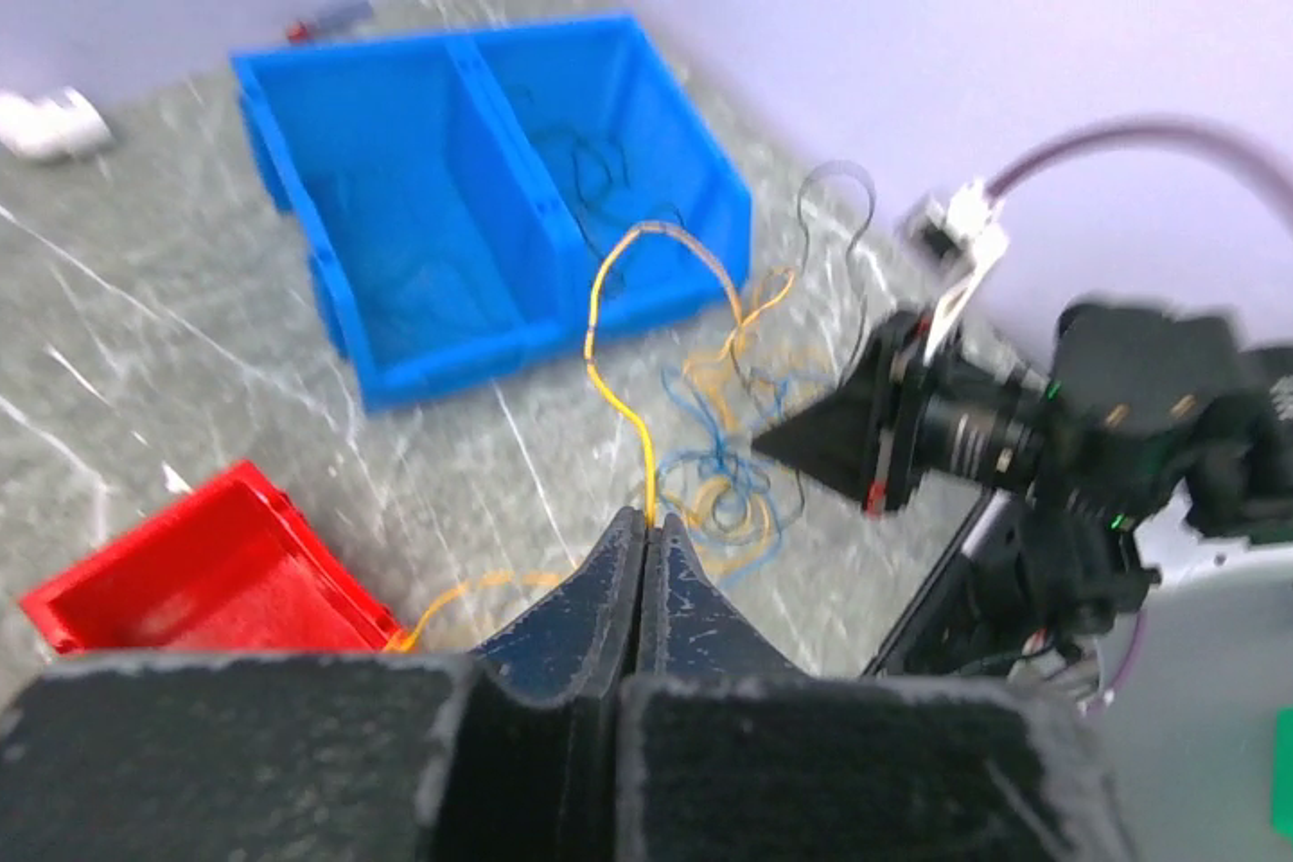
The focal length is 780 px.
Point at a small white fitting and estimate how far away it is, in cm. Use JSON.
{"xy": [51, 130], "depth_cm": 53.2}
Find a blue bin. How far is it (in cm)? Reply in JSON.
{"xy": [467, 153], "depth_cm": 59.5}
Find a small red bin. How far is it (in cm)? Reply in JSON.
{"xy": [219, 582], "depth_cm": 46.3}
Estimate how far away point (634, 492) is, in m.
0.572
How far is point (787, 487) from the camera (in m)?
0.611
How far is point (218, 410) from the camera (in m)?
0.511
